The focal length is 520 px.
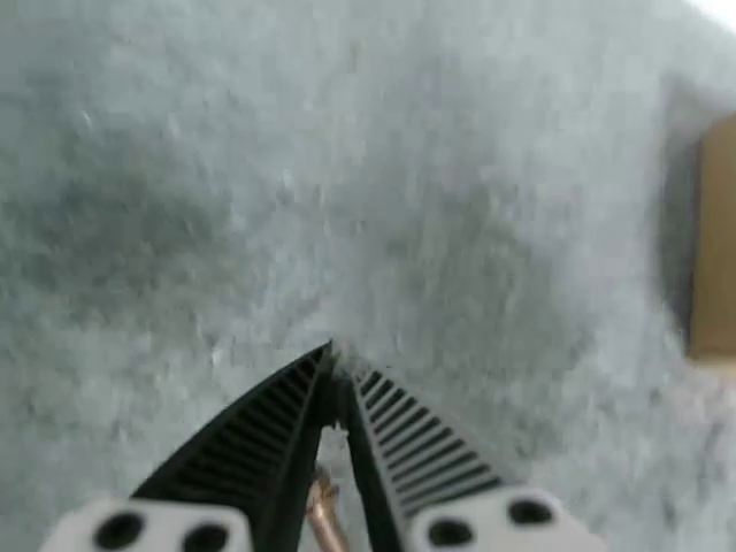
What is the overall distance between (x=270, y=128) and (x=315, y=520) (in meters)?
0.168

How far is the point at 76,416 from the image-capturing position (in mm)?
185

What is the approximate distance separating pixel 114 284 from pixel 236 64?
11.9 centimetres

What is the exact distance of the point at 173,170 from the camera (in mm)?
223

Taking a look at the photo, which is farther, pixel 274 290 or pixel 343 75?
pixel 343 75

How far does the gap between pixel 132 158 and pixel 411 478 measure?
19.0cm

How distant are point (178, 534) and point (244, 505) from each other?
0.013 metres

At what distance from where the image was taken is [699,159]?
30.6 cm

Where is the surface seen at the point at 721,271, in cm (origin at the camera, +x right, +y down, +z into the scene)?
(17.7, -0.1, 25.9)

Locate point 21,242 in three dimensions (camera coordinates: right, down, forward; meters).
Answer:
(-0.133, -0.012, 0.199)

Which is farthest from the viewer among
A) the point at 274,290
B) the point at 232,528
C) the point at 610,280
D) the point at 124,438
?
the point at 610,280

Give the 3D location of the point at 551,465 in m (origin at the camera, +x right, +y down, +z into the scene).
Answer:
(0.078, 0.081, 0.222)

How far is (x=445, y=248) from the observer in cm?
24.3

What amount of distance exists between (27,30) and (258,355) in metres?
0.178

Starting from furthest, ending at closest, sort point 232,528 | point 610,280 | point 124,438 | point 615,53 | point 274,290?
point 615,53 → point 610,280 → point 274,290 → point 124,438 → point 232,528

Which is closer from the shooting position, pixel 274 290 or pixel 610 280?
pixel 274 290

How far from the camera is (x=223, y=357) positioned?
0.668 feet

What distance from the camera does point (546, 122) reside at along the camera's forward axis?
0.936 ft

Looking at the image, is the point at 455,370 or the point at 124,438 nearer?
the point at 124,438

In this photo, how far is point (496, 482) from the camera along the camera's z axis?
8.5 centimetres

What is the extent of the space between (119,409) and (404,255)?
0.131 metres

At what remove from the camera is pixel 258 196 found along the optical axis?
0.750 feet

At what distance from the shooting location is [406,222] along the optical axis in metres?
0.242
